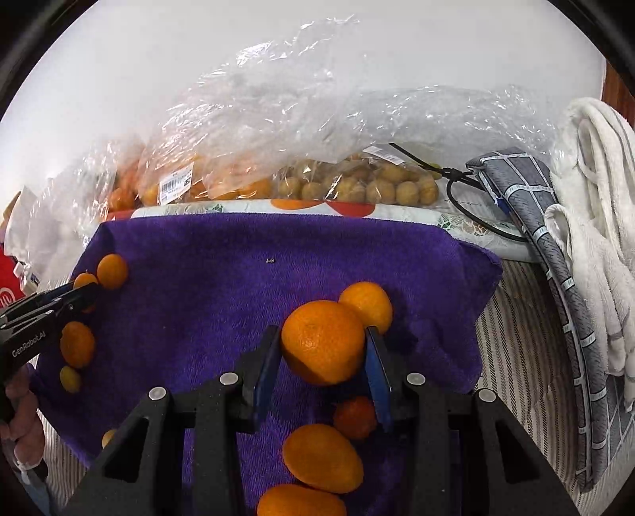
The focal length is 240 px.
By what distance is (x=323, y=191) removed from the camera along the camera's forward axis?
20.8 cm

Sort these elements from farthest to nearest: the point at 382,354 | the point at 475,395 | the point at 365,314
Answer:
the point at 365,314 > the point at 382,354 > the point at 475,395

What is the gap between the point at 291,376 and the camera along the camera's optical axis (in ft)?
0.425

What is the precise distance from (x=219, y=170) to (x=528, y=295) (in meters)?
0.312

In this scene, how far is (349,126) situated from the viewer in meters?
0.177

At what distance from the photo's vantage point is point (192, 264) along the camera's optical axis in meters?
0.182

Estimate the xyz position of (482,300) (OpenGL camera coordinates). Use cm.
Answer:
(11.2, -2.2, -14.5)

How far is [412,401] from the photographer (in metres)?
0.068

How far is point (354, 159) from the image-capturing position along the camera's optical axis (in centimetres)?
20.4

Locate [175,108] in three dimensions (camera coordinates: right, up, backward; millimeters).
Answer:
(-188, 207, -220)

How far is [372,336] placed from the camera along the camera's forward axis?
10.4 cm

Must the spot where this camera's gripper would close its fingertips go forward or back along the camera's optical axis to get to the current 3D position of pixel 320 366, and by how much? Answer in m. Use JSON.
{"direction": "back", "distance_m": 0.034}

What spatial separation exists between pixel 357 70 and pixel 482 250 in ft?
0.583

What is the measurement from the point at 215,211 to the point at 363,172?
0.133m

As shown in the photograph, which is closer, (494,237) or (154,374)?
(154,374)

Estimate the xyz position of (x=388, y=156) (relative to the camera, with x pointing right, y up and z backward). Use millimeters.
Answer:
(62, 105, -205)

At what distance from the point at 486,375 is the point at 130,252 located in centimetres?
31.8

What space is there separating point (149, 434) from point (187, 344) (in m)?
0.108

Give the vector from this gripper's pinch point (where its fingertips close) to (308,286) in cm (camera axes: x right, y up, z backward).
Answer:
(-1.0, 2.5, -3.6)

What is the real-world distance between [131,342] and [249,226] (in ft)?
0.439

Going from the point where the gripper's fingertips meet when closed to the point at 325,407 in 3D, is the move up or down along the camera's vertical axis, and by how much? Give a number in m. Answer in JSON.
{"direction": "down", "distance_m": 0.038}

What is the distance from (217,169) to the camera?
21.6cm

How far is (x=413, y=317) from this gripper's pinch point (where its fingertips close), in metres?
0.053

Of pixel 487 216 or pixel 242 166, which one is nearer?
pixel 487 216

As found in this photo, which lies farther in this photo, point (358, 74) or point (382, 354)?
point (358, 74)

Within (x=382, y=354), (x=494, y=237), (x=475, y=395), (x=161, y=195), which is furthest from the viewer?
(x=161, y=195)

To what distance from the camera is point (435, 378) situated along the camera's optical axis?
0.319ft
